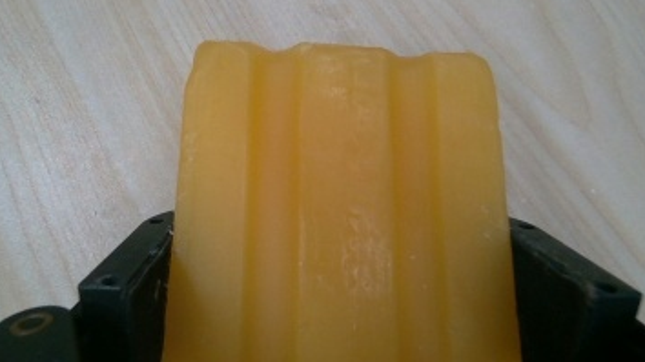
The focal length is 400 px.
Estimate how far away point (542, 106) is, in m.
0.126
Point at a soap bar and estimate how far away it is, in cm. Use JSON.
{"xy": [341, 308], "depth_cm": 7.5}
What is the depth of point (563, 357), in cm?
6.8
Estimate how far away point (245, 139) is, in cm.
8.2
